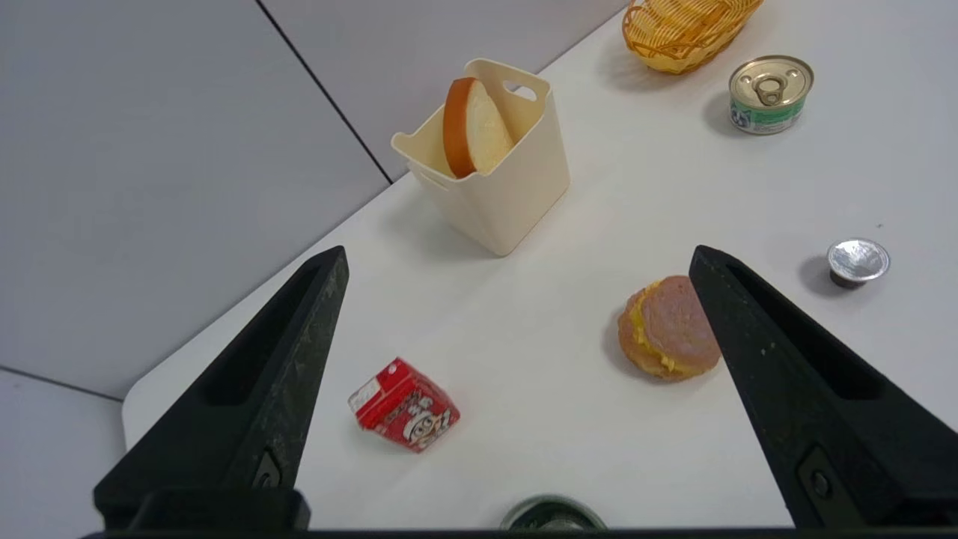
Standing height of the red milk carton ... 8.8 cm
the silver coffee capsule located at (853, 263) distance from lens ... 34.1 cm
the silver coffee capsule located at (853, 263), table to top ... 2.4 cm
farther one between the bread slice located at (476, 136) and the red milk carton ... The bread slice
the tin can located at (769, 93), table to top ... 3.5 cm
